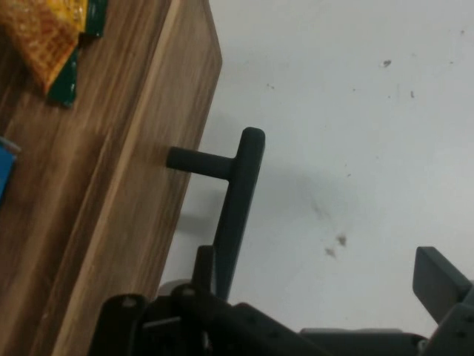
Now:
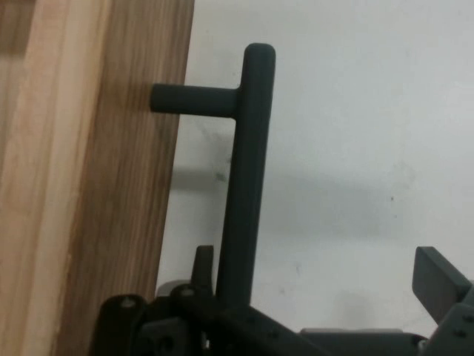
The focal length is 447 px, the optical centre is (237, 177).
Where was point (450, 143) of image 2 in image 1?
out of view
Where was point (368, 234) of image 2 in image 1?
hidden
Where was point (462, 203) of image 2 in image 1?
out of view
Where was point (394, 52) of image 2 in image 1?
out of view
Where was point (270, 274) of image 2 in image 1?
hidden
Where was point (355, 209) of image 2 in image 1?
hidden
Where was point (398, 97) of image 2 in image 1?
out of view
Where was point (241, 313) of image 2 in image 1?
on the gripper
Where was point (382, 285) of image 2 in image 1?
out of view
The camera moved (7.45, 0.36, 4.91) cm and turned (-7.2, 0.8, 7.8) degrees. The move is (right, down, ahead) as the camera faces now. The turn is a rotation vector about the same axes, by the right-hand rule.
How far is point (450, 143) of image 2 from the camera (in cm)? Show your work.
Same point in image 1: out of view, so can't triangulate
Estimated depth ≈ 25.9 cm
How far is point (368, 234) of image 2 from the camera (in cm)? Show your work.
Same point in image 1: hidden, so can't triangulate
Estimated depth ≈ 25.6 cm
